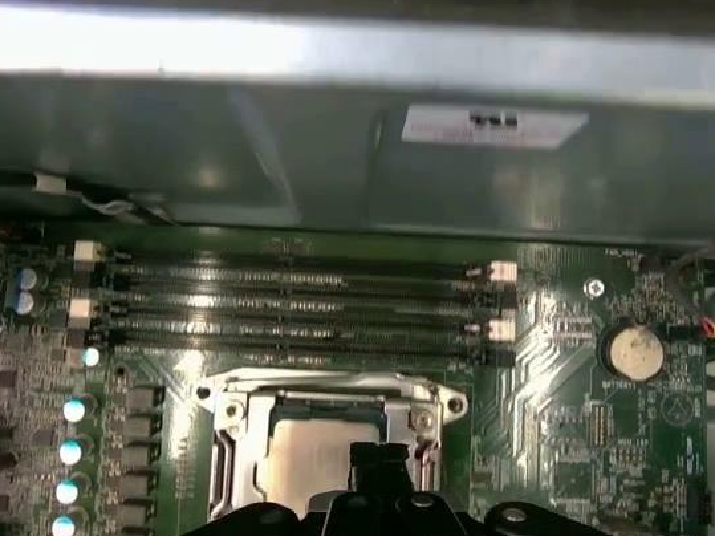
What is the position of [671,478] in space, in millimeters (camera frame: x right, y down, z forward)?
(118, 79, 198)

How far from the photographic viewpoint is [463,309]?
0.198 m

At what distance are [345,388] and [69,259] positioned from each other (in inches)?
4.57

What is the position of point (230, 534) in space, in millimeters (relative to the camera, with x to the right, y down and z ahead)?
(-25, 52, 102)

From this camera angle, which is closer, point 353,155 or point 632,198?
point 353,155

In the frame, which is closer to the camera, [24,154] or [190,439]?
[24,154]

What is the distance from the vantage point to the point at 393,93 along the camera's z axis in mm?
56

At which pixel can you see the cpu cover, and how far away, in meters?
(334, 396), 0.194 meters

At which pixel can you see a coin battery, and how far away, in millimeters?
(634, 352), 196 millimeters

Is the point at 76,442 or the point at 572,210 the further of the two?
the point at 76,442

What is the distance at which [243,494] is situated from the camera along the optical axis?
0.614ft

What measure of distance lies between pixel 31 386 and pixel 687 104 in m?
0.218

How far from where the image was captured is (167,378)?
19.5 centimetres

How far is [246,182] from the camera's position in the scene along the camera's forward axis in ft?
0.460

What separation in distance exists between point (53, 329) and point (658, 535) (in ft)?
0.784

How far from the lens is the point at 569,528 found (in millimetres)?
105

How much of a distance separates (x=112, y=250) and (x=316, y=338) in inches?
3.19

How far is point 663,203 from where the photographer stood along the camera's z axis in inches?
5.38

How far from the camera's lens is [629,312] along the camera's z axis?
7.99 inches
